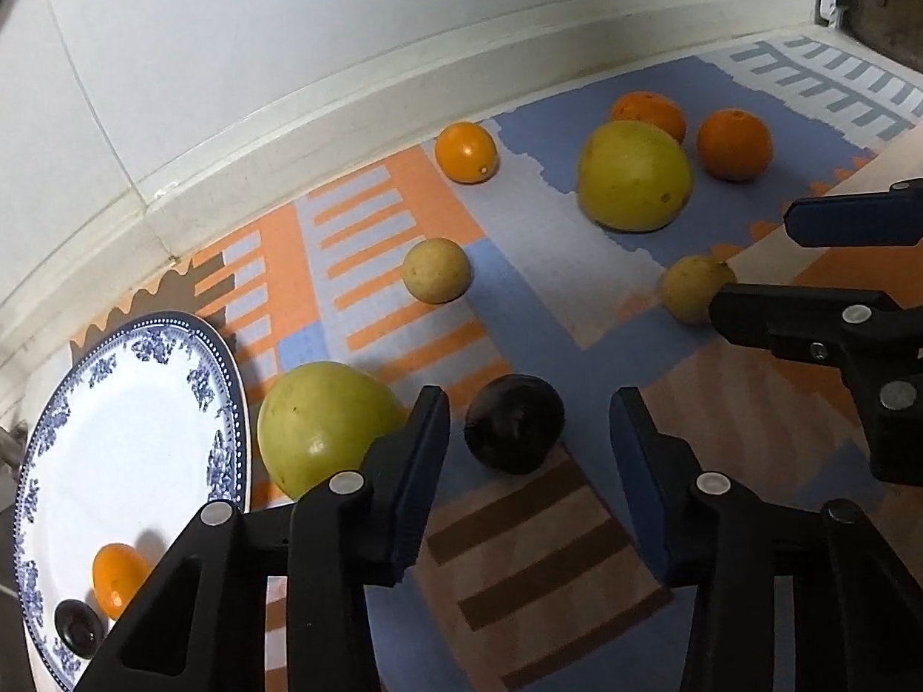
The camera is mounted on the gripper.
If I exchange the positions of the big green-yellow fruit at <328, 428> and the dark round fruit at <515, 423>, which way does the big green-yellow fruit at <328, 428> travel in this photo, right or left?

Right.

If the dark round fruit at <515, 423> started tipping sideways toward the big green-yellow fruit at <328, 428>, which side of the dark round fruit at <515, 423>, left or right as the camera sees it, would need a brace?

Left.

